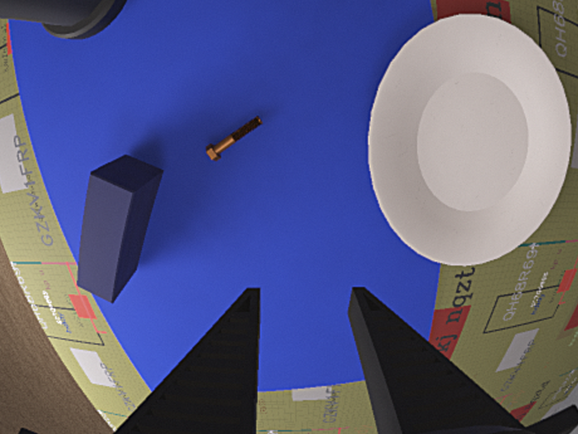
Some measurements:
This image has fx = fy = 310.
Taking 10 cm as the threshold, is the block near (116, 224) beyond it from the camera? Return a boolean.
Answer: true
Taking 10 cm as the threshold, is the bolt near (231, 139) beyond it from the camera? Return a boolean.
Answer: true
Taking 10 cm as the threshold, is the plate near (469, 140) beyond it from the camera? Return a boolean.
Answer: true
